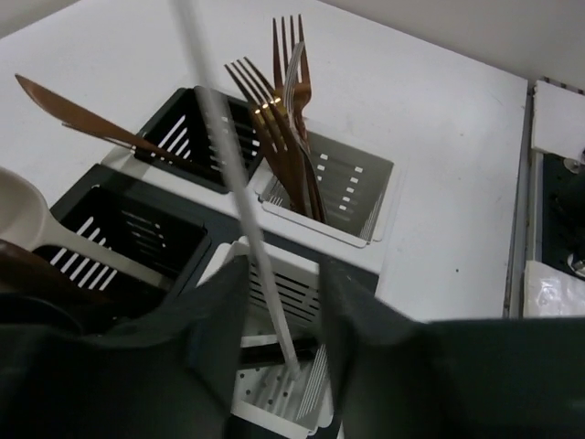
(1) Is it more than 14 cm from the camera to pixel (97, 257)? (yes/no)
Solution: Yes.
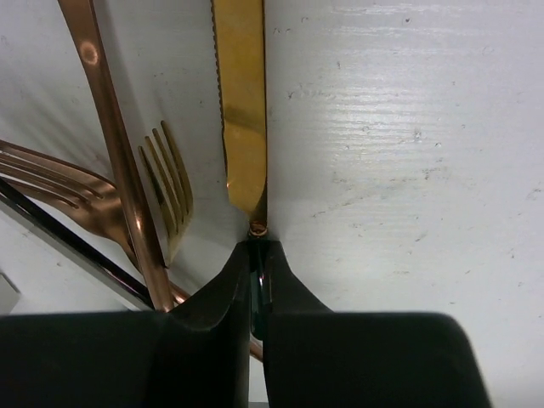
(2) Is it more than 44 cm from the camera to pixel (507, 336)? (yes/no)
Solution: No.
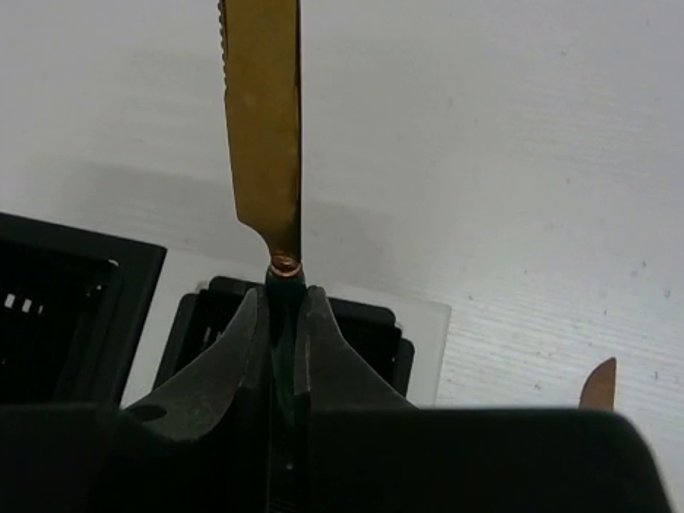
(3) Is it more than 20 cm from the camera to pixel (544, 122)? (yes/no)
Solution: Yes.
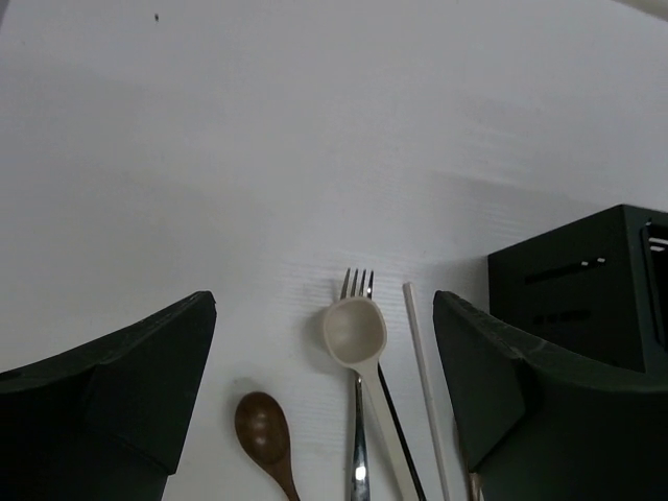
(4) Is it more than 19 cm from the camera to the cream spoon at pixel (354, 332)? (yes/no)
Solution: Yes.
